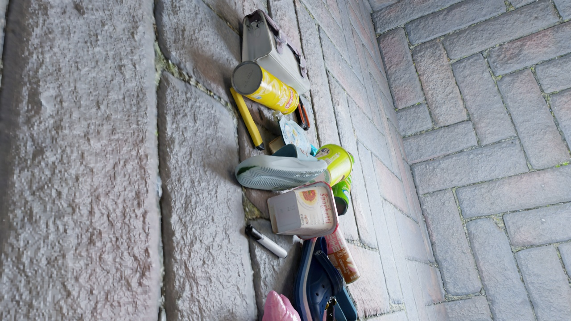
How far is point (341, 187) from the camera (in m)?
1.163
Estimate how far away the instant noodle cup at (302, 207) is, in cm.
85.6
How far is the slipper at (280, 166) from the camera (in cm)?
82.7
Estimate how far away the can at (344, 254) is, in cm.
102.1
